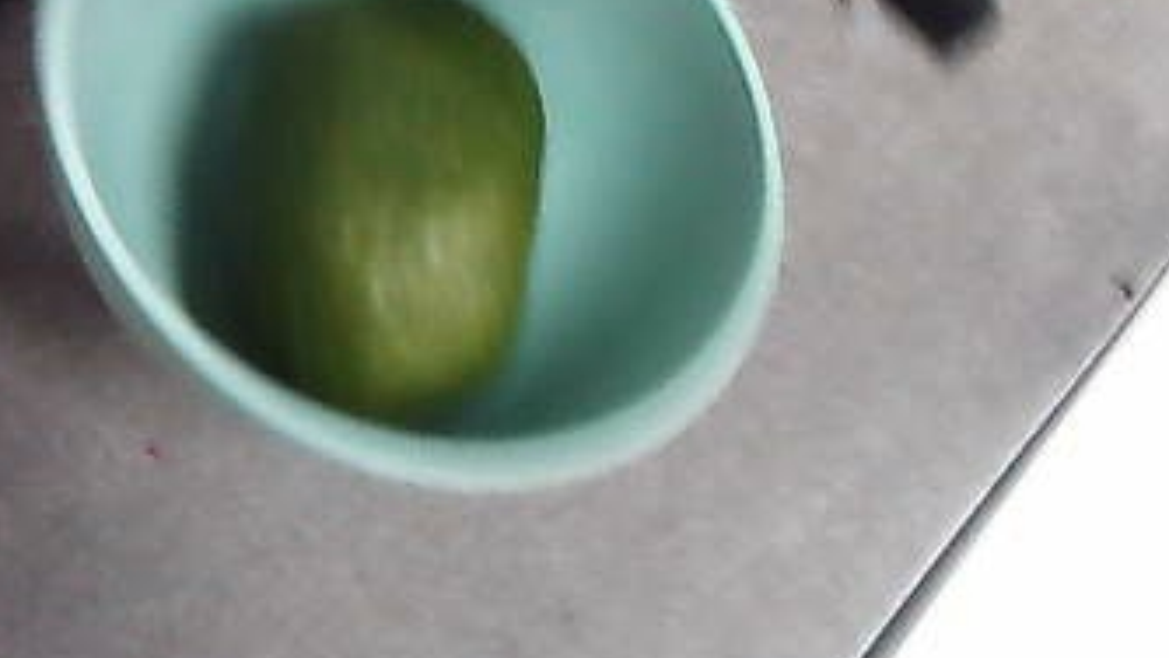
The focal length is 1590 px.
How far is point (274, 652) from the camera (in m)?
0.321
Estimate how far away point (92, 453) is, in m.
0.316
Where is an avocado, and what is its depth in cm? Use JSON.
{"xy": [397, 201], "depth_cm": 27.3}
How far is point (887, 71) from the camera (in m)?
0.449
